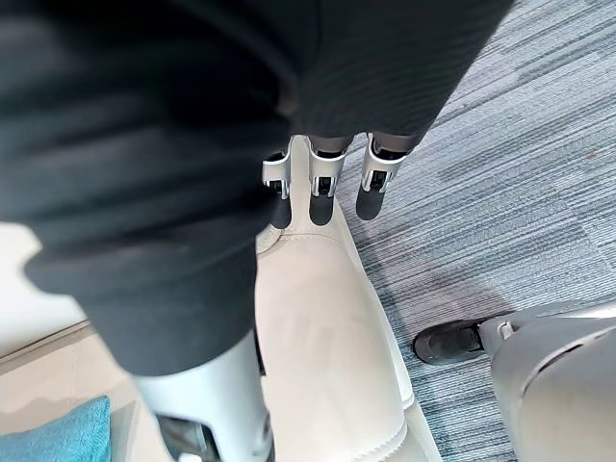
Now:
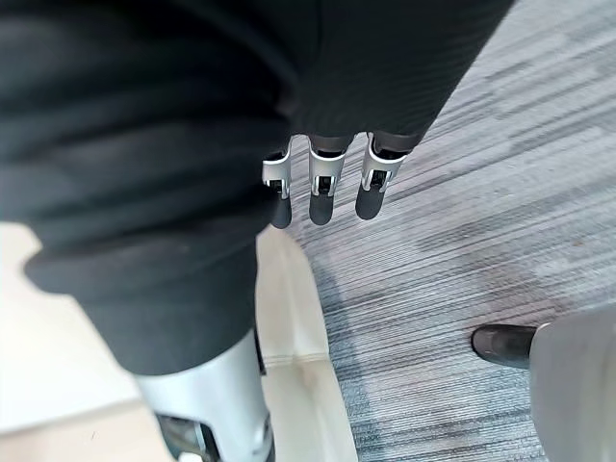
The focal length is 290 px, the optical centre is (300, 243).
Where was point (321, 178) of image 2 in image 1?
on the gripper
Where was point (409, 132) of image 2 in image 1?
on the gripper
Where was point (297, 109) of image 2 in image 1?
on the gripper
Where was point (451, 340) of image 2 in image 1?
[481, 260]
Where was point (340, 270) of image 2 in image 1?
hidden
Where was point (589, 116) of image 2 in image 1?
[586, 44]
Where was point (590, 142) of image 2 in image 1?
[590, 66]
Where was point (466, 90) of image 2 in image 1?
hidden
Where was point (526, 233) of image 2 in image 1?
[542, 152]
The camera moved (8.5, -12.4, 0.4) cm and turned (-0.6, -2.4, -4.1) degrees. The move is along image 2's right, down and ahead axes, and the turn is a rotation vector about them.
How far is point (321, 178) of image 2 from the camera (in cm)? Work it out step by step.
In image 1: it moves with the camera, so can't triangulate
Estimated depth ~ 16.1 cm
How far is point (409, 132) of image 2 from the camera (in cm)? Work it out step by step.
In image 1: it moves with the camera, so can't triangulate
Estimated depth ~ 9.6 cm
